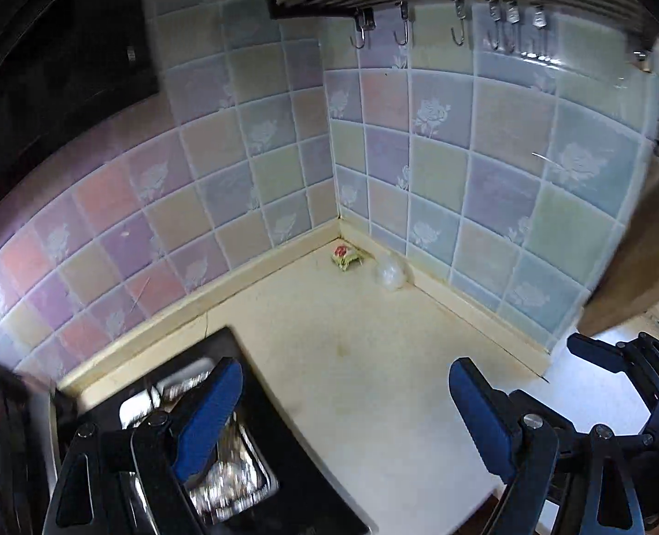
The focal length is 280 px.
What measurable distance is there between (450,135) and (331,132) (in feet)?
0.837

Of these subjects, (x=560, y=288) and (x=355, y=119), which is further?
(x=355, y=119)

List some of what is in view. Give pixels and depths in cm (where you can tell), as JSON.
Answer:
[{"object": "scrunched clear plastic bag", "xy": [391, 273]}, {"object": "cream countertop", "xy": [390, 364], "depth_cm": 39.8}, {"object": "brown cabinet", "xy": [657, 258]}]

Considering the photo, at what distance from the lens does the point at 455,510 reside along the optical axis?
0.223 m

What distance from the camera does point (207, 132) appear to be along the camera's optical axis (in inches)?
14.48

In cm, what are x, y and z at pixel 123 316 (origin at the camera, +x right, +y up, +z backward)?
(-38.1, -8.4, -41.6)

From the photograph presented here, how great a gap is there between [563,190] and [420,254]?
0.903ft

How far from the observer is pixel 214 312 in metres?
0.516

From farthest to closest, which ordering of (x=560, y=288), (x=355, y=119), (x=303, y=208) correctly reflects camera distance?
1. (x=303, y=208)
2. (x=355, y=119)
3. (x=560, y=288)

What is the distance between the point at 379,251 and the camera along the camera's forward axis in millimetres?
551

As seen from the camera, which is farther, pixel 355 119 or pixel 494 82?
pixel 355 119

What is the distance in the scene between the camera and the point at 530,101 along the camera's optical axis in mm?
198

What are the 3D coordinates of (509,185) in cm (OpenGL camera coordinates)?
(20.8, 9.9, -27.3)

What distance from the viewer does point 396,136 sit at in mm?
381

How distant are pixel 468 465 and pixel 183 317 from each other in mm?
536

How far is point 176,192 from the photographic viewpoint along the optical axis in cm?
38.8

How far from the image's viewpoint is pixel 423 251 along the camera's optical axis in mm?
460

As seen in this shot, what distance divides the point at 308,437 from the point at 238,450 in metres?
0.097
